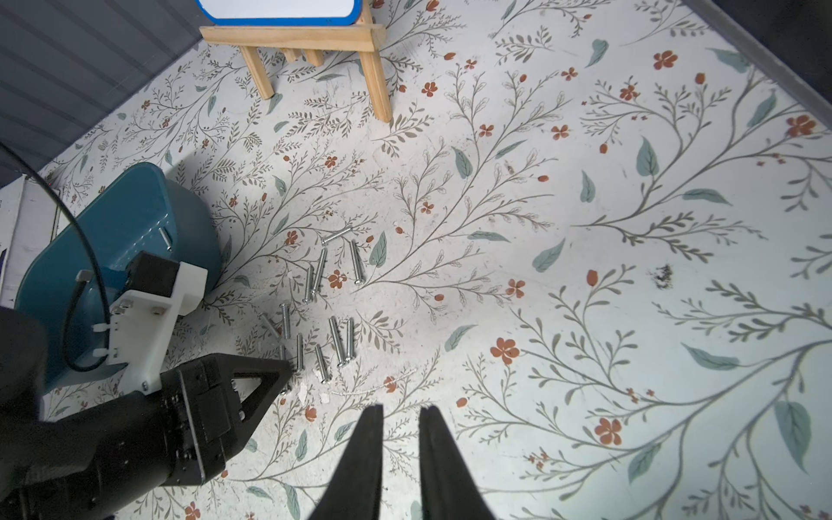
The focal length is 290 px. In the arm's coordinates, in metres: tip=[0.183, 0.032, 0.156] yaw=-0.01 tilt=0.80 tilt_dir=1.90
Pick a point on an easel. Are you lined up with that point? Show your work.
Easel: at (362, 37)
Going straight down, the gripper lands at: (466, 376)
Offset right in the picture ≈ -0.057 m
Offset up in the picture ≈ 0.241 m
Picture right, in the arm's axes = (cos(yaw), sin(yaw)) = (cos(-0.01), sin(-0.01)) = (1.000, -0.010)
Picture up, in the arm's axes = (-sin(yaw), cos(yaw)) = (0.010, 1.000)
Move = offset right × picture right + offset up × picture up = -0.057 × (1.000, -0.010) + 0.241 × (0.010, 1.000) = (-0.055, 0.242) m
Goal = tip + move = (0.183, 0.032) + (-0.055, 0.242) = (0.128, 0.274) m
Length of the move = √((-0.055)² + 0.242²) = 0.248 m
Lined up (within 0.02 m)? 0.248 ≥ 0.02, so no
